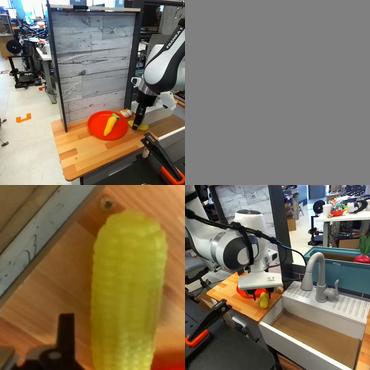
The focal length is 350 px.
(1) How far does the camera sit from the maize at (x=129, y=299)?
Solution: Depth: 5.7 inches.
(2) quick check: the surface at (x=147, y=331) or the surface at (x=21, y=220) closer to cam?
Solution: The surface at (x=147, y=331) is closest.
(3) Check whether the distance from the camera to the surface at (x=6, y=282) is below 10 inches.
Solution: Yes
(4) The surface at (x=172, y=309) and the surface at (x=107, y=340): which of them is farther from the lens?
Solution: The more distant is the surface at (x=172, y=309).
